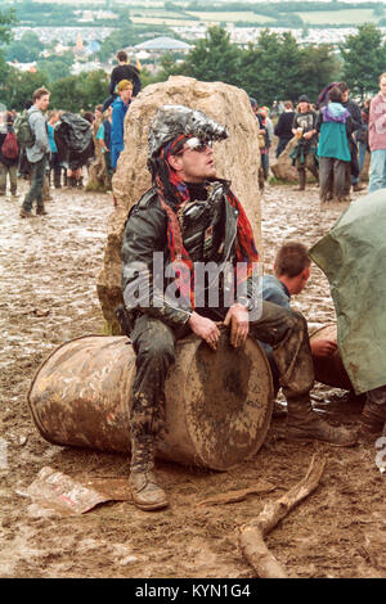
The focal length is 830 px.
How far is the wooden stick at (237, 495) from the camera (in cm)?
360.6
